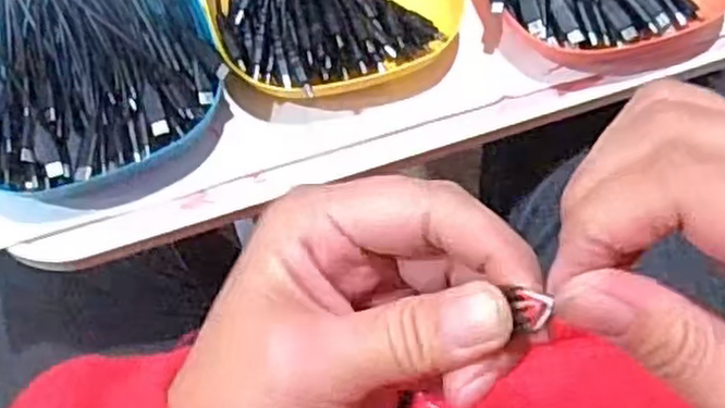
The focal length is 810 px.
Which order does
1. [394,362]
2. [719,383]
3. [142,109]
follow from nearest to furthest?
[719,383]
[394,362]
[142,109]

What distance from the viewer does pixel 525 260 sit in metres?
0.207

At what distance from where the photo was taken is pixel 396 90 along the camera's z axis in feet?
1.430

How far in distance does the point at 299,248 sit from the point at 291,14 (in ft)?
0.734

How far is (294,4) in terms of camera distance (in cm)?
41.7

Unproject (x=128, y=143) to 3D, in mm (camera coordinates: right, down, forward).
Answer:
(-117, -31, 403)

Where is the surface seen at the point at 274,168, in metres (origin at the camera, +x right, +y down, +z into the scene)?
(-0.046, -0.019, 0.419)

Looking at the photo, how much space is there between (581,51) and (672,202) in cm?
26.1

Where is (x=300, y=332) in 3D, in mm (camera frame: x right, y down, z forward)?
(-16, 33, 212)

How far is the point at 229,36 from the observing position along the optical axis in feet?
1.378

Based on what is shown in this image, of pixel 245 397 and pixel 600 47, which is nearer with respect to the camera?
pixel 245 397

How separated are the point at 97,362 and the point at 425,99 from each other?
23.9 centimetres

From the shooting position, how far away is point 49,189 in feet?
1.315

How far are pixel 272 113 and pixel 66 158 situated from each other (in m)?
0.107

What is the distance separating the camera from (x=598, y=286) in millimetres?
192

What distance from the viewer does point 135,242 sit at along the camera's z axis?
411 millimetres

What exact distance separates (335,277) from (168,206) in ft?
0.711

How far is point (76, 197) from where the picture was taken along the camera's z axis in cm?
40.7

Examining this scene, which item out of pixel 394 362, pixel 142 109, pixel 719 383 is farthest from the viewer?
pixel 142 109

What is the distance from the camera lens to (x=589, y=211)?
0.188 m

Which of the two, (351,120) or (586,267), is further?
(351,120)

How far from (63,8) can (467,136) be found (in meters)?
0.230
